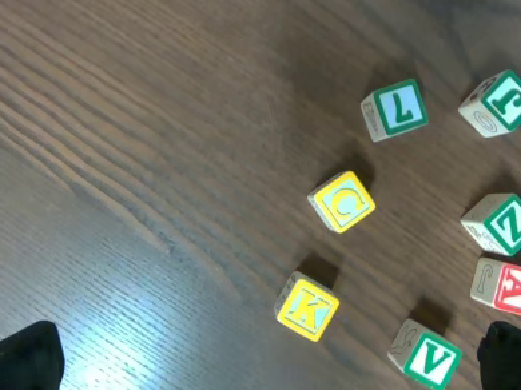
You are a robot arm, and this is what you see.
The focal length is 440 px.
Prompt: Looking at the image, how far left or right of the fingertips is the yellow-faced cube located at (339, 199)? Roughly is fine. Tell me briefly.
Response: For the yellow-faced cube located at (339, 199): 5cm to the right.

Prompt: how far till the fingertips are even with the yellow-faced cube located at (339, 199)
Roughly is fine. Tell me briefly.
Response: About 17cm along the axis.

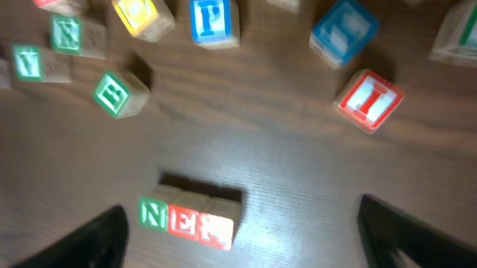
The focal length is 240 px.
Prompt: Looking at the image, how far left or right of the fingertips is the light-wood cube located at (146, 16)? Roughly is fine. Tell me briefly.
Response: For the light-wood cube located at (146, 16): 7cm to the left.

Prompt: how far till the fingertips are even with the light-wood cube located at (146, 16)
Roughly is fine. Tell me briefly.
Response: About 13cm along the axis.

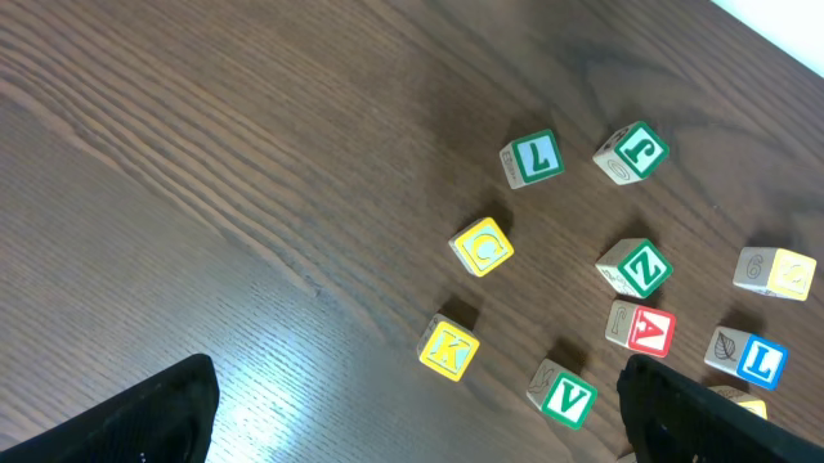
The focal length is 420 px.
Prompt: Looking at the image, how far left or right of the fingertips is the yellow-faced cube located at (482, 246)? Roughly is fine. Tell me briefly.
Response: For the yellow-faced cube located at (482, 246): 4cm to the right.

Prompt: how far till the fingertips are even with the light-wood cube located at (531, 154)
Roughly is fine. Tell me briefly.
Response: About 20cm along the axis.

